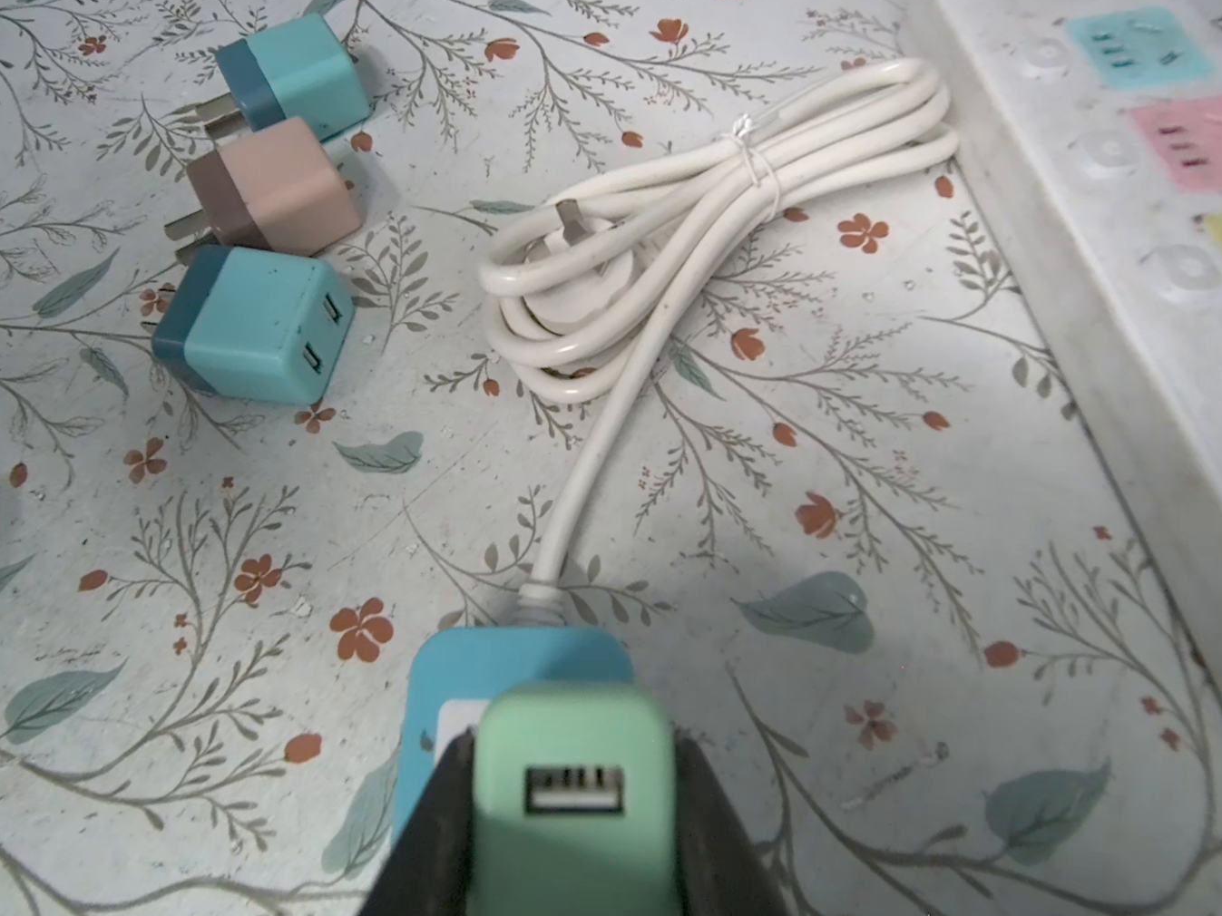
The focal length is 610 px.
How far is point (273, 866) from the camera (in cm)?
14.5
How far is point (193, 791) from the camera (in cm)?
15.4
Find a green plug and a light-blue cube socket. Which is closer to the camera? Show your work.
Green plug: pixel (575, 877), depth ≈ 7.4 cm
Light-blue cube socket: pixel (1138, 45), depth ≈ 19.8 cm
Depths: 7.4 < 19.8
Answer: green plug
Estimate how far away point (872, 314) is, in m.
0.20
